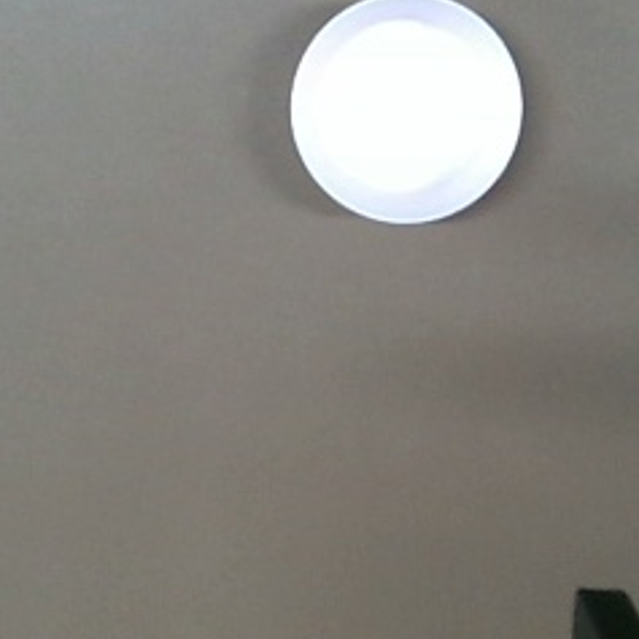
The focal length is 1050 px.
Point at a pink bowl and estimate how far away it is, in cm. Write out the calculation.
Pixel: (405, 109)
Opposite edges: (289, 109), (524, 109)
Size in pixels = 524 - 289 = 235 px
Real size ~ 12.4 cm
Depth = focal length * real size / size in pixels = 1050 * 12.4 / 235 = 55.4 cm
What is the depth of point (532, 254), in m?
0.601
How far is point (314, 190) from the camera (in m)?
0.597
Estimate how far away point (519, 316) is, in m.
0.608
